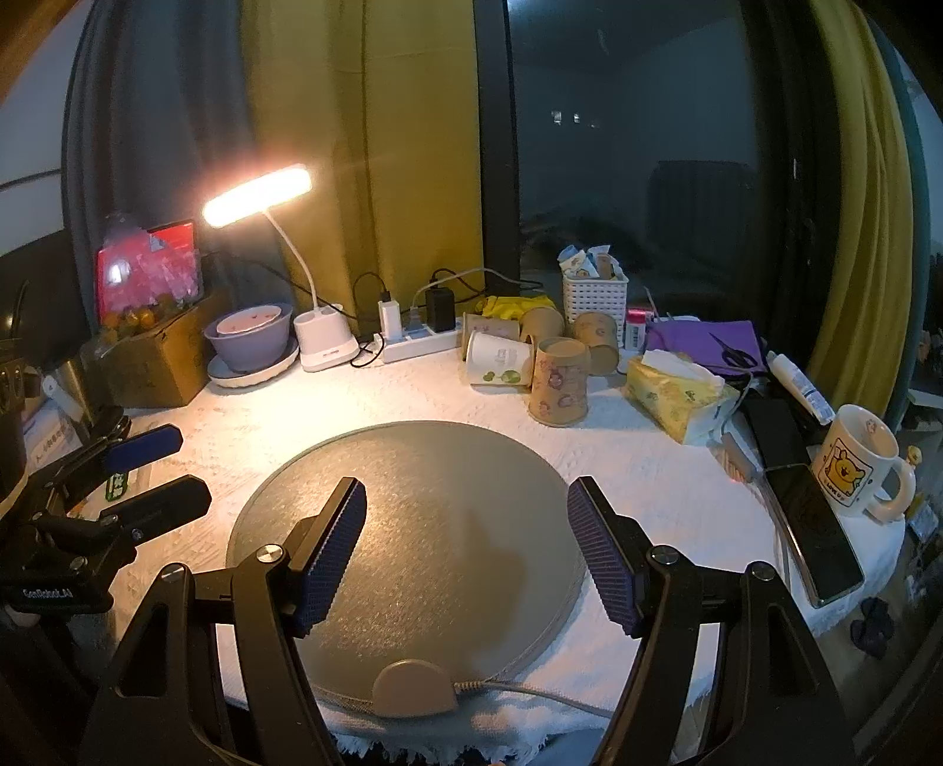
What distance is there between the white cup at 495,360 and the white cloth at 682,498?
27.3 centimetres.
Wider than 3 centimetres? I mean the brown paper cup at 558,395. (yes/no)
Yes.
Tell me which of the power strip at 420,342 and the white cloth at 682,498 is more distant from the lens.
The power strip.
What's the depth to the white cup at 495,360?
45.2 centimetres.
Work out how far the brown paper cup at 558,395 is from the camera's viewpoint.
38.6 centimetres.
